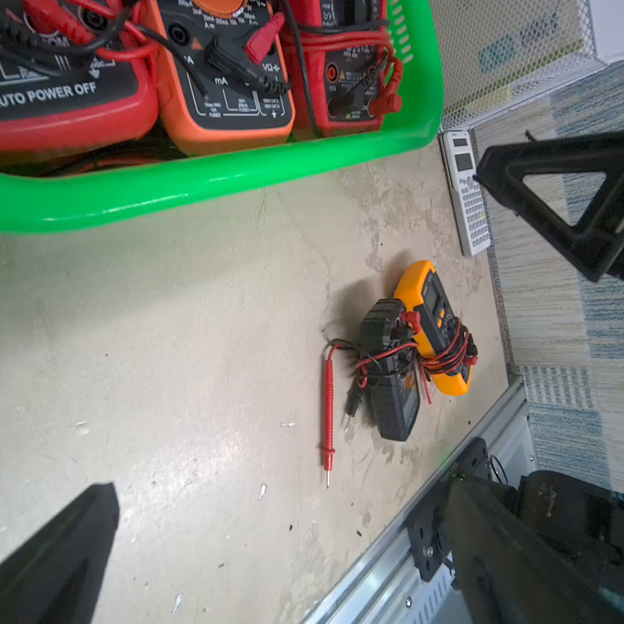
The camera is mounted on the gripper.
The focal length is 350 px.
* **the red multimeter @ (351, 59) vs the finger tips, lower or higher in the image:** higher
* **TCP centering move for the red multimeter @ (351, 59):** 1.7 in to the right and 4.6 in up
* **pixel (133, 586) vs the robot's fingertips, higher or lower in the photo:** lower
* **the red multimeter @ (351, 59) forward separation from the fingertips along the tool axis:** 8.1 in
